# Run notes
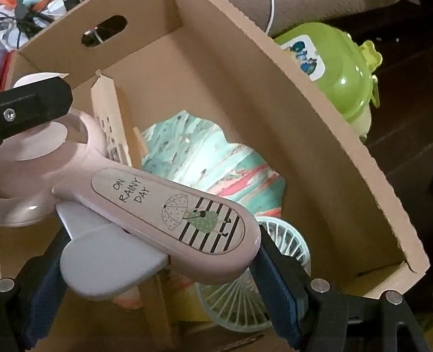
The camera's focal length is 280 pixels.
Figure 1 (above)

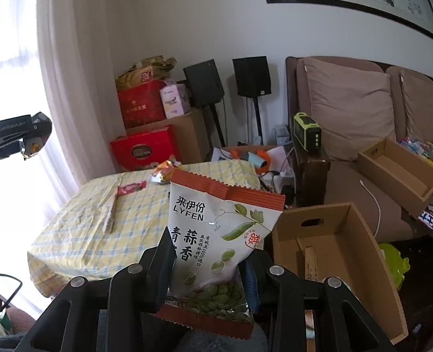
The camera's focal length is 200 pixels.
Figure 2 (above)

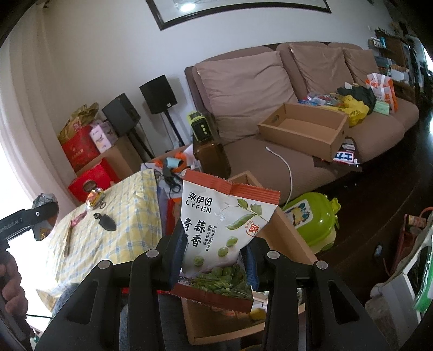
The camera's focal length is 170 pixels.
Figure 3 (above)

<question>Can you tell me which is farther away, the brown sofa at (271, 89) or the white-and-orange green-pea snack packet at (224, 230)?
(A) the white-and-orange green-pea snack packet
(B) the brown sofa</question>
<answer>(B) the brown sofa</answer>
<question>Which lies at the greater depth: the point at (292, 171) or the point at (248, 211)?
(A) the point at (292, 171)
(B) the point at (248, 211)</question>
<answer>(A) the point at (292, 171)</answer>
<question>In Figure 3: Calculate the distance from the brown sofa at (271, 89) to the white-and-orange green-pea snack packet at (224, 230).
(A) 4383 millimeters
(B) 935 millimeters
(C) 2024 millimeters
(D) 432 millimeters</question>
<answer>(B) 935 millimeters</answer>
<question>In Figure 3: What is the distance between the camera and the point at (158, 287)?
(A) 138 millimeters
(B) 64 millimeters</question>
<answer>(B) 64 millimeters</answer>
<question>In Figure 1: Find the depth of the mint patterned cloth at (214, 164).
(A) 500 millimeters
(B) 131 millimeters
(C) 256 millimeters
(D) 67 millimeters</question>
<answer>(C) 256 millimeters</answer>
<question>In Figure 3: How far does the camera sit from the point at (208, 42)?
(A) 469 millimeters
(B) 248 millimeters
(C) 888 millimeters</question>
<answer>(C) 888 millimeters</answer>
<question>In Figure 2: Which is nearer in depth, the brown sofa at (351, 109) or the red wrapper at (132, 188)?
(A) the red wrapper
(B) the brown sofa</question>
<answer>(A) the red wrapper</answer>
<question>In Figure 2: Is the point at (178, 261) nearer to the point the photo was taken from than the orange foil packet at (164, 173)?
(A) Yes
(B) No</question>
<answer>(A) Yes</answer>
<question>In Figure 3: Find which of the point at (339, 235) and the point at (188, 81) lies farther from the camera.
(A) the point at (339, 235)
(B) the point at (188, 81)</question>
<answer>(B) the point at (188, 81)</answer>
